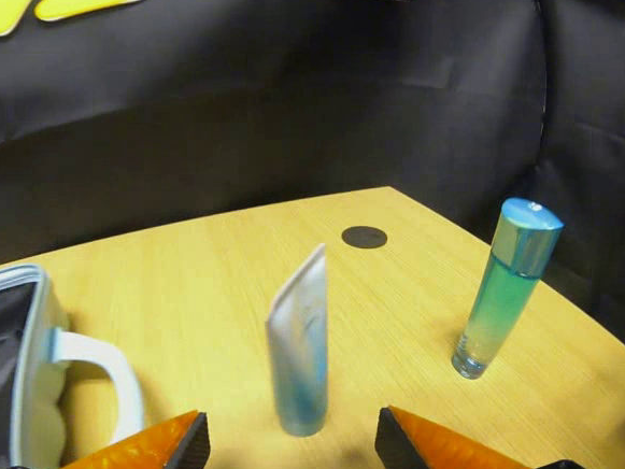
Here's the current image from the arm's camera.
**Is the smooth wooden worktop at (213, 280) located more distant from the camera compared to point (182, 402)?
Options: Yes | No**
Yes

**So how far away from us is the slim round bottle at (506, 288) in this picture?
Options: 698 mm | 354 mm | 91 mm | 180 mm**
180 mm

**ok so point (578, 353) and point (474, 77), which one is further away from the camera in this shot
Options: point (578, 353) | point (474, 77)**
point (474, 77)

**Which has the larger distance to the camera, point (452, 201) or point (459, 259)?
Options: point (459, 259) | point (452, 201)**
point (452, 201)

**How far away does point (162, 168) sit from the point where this was shot?
Options: 253 mm | 405 mm**
405 mm

**Depth reading at point (36, 254)?
Options: 368 mm | 530 mm | 256 mm | 763 mm**
368 mm

